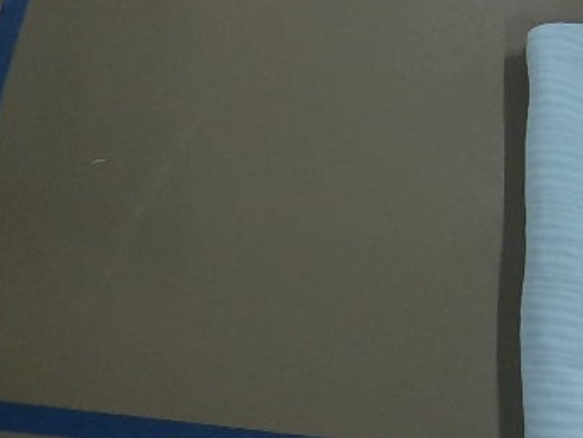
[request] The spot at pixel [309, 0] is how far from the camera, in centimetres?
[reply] Around 35.0 cm.
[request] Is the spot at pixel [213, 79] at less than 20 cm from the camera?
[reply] No.
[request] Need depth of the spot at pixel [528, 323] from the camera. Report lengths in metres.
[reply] Around 0.324 m.
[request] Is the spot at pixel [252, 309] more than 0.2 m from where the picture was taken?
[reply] Yes.
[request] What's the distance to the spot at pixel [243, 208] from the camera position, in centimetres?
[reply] Around 32.1 cm.
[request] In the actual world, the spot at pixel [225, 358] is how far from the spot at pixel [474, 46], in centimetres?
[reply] Around 18.3 cm.
